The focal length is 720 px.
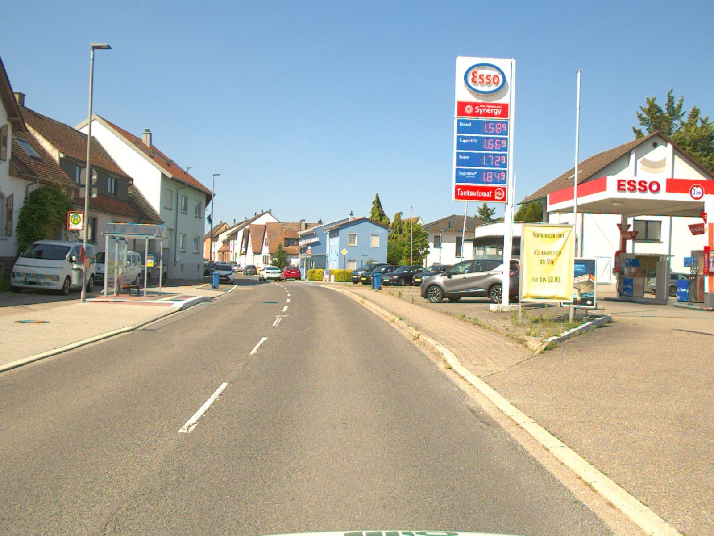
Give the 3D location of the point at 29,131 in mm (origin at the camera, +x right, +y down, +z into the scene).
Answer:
(-16255, -6425, 35897)

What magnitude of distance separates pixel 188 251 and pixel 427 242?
21050 mm

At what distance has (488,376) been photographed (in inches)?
387

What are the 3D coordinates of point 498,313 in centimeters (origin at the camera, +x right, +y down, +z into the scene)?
(398, 122, 2020)

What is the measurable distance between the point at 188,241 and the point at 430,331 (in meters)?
45.2

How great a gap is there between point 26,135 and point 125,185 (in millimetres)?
9670

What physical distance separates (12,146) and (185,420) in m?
27.4

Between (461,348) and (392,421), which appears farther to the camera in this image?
(461,348)

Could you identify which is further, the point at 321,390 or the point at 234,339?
the point at 234,339

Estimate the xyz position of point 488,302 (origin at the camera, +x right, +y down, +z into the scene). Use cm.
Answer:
(473, 117, 2576)

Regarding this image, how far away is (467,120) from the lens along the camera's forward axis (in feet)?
70.5

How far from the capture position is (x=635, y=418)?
7.13 metres

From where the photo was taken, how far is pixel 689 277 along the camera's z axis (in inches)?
1128

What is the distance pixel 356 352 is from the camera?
12855 millimetres

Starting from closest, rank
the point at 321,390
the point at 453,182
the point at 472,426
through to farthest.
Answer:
1. the point at 472,426
2. the point at 321,390
3. the point at 453,182

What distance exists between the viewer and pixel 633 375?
32.9ft

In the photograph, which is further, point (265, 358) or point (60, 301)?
point (60, 301)

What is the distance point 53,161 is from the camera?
1413 inches

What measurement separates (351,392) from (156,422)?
2.58 m

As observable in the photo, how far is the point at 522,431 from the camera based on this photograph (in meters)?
6.91

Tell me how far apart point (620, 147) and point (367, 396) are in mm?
46707

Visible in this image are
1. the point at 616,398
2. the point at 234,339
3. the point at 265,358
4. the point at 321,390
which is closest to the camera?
the point at 616,398

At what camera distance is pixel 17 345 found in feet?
42.2
